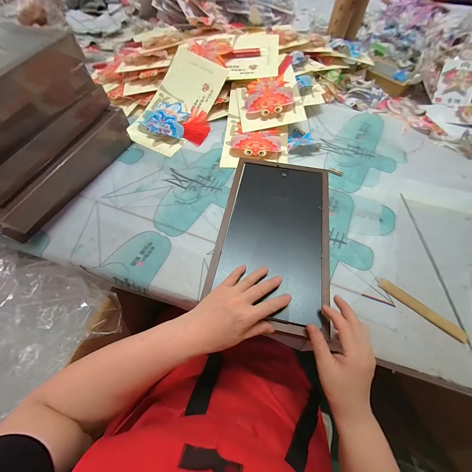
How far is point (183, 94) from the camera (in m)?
0.58
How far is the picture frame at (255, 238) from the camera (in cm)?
38.7
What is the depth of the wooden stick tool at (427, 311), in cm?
35.7
